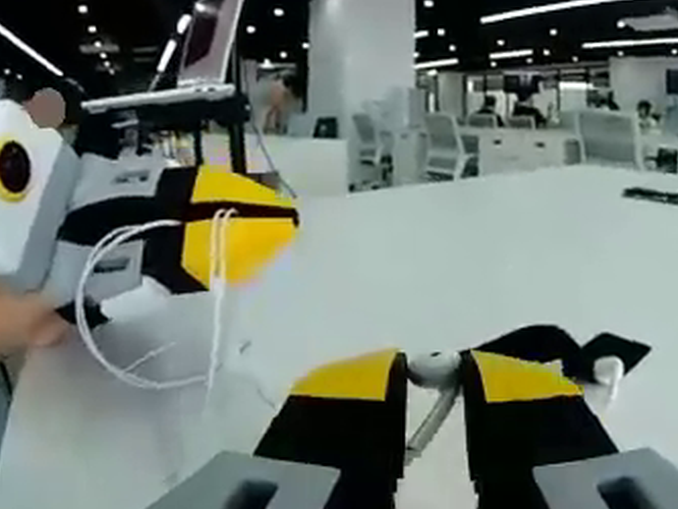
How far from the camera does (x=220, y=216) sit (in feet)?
0.628

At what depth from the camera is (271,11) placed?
16.511ft

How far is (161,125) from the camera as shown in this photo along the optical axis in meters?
0.785

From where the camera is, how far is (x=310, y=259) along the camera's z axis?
418mm

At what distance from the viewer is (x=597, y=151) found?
2121 mm

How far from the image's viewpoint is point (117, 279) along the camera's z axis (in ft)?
0.600

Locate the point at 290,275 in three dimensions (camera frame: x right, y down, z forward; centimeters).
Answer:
(-4.3, 1.9, 37.8)

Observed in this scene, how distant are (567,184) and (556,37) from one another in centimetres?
465.8

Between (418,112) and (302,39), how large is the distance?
2082 millimetres

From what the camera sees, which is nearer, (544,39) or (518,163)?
(518,163)

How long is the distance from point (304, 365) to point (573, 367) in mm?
143

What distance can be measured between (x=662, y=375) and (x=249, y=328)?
0.248 metres

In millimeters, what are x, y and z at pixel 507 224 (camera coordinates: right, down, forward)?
(208, -33, 505)

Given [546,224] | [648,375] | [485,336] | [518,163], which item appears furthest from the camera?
[518,163]

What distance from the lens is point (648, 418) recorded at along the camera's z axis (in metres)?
0.150

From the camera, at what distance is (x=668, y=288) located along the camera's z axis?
0.268 metres

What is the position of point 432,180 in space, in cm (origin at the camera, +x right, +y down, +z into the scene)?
(78.5, -62.3, 352.4)

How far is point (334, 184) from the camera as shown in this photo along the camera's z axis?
2262mm

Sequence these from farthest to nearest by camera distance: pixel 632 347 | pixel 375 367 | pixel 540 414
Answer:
1. pixel 632 347
2. pixel 375 367
3. pixel 540 414

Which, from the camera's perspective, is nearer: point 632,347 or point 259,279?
point 632,347

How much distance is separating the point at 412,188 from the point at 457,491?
69.6 centimetres

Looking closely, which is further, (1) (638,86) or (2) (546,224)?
(1) (638,86)

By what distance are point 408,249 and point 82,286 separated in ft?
1.056
